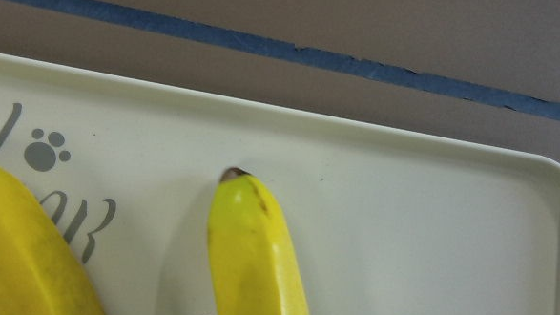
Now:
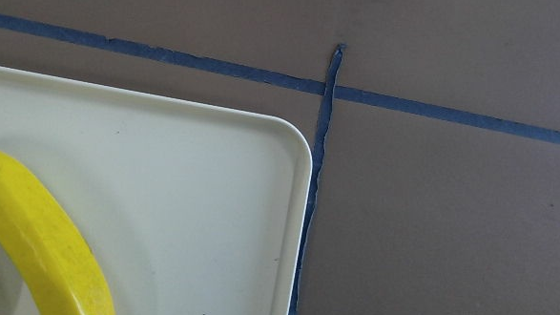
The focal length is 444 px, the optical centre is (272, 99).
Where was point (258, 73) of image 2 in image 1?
[495, 94]
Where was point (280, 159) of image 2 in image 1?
[538, 215]
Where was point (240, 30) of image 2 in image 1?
[468, 36]
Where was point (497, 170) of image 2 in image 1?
out of view
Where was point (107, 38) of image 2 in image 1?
[297, 47]
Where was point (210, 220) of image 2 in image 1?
[454, 307]
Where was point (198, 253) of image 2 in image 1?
out of view
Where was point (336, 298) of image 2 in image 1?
out of view
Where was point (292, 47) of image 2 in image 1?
[534, 59]
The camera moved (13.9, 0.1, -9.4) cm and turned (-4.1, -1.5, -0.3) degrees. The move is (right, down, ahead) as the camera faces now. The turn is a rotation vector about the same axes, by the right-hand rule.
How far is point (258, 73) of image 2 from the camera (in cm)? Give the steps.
In image 1: (495, 94)
Lens distortion: small
Corrected for the turn = (495, 94) rotated by (4.1, 1.5, 0.3) degrees = (511, 63)
Disparity in x = 511 - 258 = 253 px
Pixels from centre = 511 - 272 = 239 px
Depth = (focal length * move right - pixels from centre * move ahead) / disparity = (444 * 13.9 - 239 * (-9.4)) / 253 = (6171.6 - (-2246.6)) / 253 = 8418.2 / 253 = 33.3 cm
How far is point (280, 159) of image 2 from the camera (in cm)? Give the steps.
In image 1: (538, 215)
Lens distortion: small
Corrected for the turn = (538, 215) rotated by (4.1, 1.5, 0.3) degrees = (549, 185)
Disparity in x = 549 - 280 = 269 px
Pixels from centre = 549 - 272 = 277 px
Depth = (focal length * move right - pixels from centre * move ahead) / disparity = (444 * 13.9 - 277 * (-9.4)) / 269 = (6171.6 - (-2603.8)) / 269 = 8775.4 / 269 = 32.6 cm
